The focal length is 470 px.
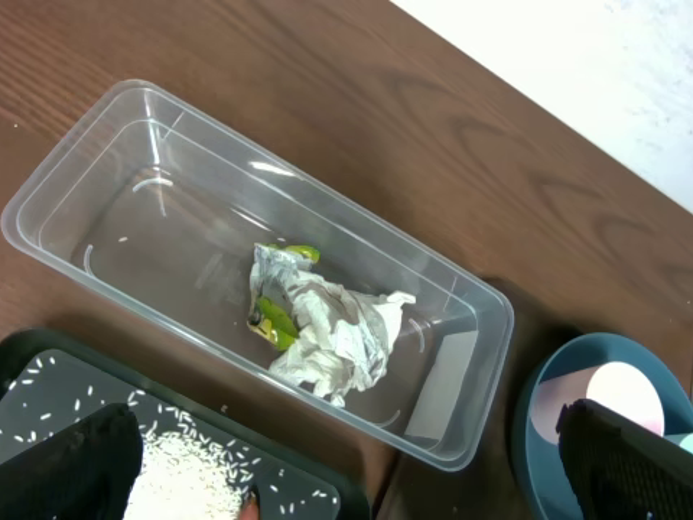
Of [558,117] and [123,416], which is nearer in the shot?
[123,416]

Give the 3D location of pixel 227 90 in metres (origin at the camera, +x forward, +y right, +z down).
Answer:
(0.437, -0.111, -0.158)

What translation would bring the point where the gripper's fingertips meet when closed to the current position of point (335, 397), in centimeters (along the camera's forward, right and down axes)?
(25.0, -0.7, 6.8)

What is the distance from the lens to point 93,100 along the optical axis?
0.392 metres

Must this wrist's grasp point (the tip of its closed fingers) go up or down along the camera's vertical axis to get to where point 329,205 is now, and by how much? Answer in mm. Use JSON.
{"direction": "up", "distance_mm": 73}

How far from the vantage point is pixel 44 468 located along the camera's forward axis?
0.068m

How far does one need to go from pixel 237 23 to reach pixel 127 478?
1.531ft

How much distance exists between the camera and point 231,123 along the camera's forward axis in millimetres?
429

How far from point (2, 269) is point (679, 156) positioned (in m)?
0.683

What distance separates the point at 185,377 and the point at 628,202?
53.9 centimetres

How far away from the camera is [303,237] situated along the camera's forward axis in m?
0.395

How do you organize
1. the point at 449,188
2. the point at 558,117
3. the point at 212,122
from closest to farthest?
the point at 212,122
the point at 449,188
the point at 558,117

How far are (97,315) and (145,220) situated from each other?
0.270 feet

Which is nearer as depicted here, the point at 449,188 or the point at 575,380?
the point at 575,380

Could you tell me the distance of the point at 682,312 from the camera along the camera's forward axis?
1.788 feet

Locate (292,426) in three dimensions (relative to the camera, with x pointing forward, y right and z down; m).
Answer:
(0.366, -0.043, 0.131)

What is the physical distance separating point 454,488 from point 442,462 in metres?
0.118

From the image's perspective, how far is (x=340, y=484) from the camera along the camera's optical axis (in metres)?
0.363

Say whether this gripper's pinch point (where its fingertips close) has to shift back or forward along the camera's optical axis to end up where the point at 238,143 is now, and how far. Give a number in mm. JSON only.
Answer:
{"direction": "forward", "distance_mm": 220}

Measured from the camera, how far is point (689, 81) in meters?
0.471

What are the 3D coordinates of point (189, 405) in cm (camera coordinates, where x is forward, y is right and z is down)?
(34.5, -11.6, 10.7)

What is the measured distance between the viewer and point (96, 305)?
346mm

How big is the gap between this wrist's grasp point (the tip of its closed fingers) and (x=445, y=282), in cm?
27.4

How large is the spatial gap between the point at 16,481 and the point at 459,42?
58.4 centimetres

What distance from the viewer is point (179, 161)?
0.372 m

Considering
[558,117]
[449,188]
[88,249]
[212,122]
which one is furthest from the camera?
[558,117]
